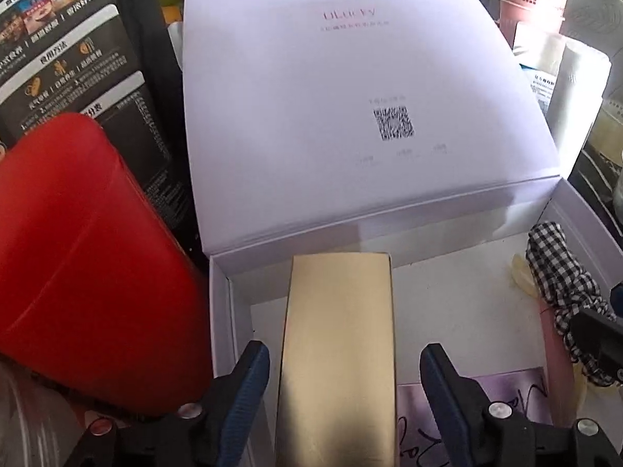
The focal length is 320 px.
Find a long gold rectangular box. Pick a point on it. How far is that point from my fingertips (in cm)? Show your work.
Where the fingertips would meet: pixel (340, 347), depth ≈ 13.1 cm
Long gold rectangular box: pixel (335, 413), depth ≈ 10.5 cm
Forward = object depth − fingertip depth = 10.5 − 13.1 = -2.6 cm
Right of the fingertips ≈ -0.2 cm
Down from the fingertips ≈ 1.8 cm
Distance = √(forward² + right² + down²) = √((-2.6)² + (-0.2)² + 1.8²) = 3.2 cm
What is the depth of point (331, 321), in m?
0.125
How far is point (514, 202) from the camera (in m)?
0.175
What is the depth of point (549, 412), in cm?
12.8
